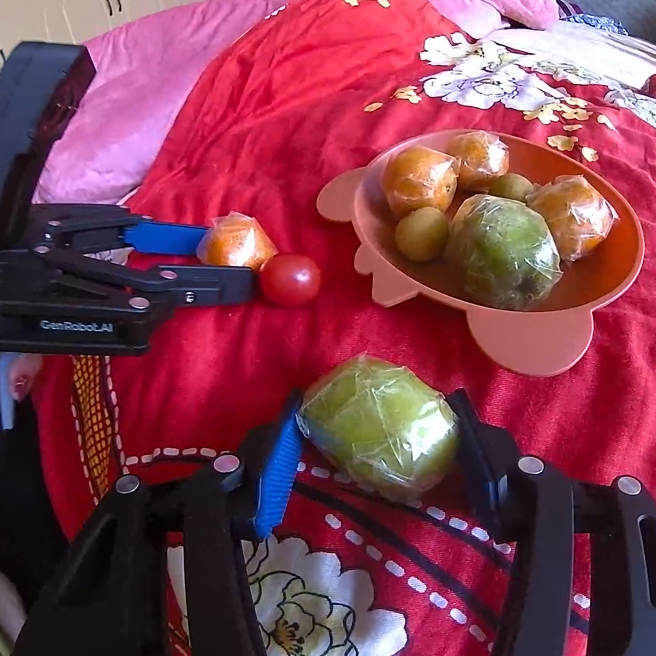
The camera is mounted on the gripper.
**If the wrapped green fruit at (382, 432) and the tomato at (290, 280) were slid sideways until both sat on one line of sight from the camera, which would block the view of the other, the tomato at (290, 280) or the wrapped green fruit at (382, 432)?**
the wrapped green fruit

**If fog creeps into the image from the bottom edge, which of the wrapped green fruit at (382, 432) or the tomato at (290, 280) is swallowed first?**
the wrapped green fruit

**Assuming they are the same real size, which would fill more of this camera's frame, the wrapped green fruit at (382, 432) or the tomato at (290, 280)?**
the wrapped green fruit

